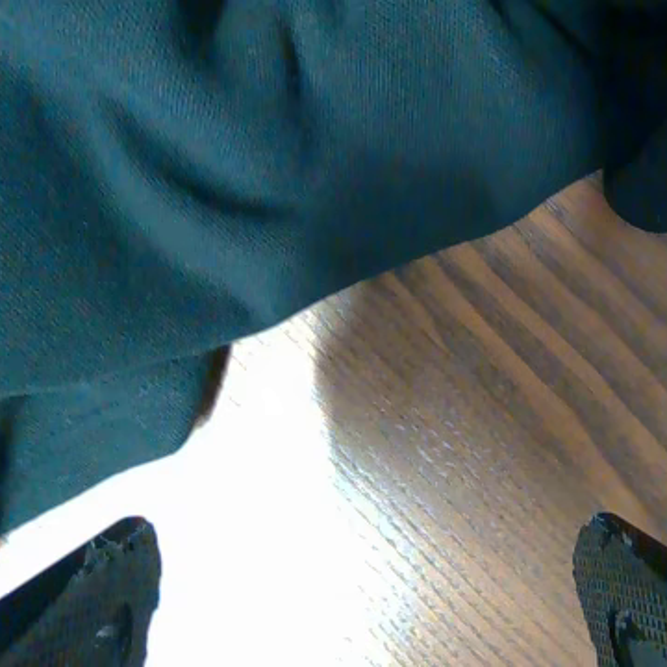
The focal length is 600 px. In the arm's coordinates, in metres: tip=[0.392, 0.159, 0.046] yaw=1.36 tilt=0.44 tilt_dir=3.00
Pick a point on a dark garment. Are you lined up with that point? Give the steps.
Dark garment: pixel (91, 178)
Where the gripper would land: (373, 465)
Error right in the image ~ -0.059 m
Error up in the image ~ 0.065 m
Image right, in the arm's axes = (cos(yaw), sin(yaw)) = (cos(1.36), sin(1.36)) = (0.209, 0.978)
Image up, in the arm's axes = (-sin(yaw), cos(yaw)) = (-0.978, 0.209)
Move = error right * image right + error up * image up = -0.059 * (0.209, 0.978) + 0.065 * (-0.978, 0.209) = (-0.076, -0.044) m
New position = tip + move = (0.392, 0.159) + (-0.076, -0.044) = (0.316, 0.115) m
Length of the move = sqrt((-0.076)**2 + (-0.044)**2) = 0.088 m
Lined up (within 0.02 m)? 0.088 >= 0.02, so no
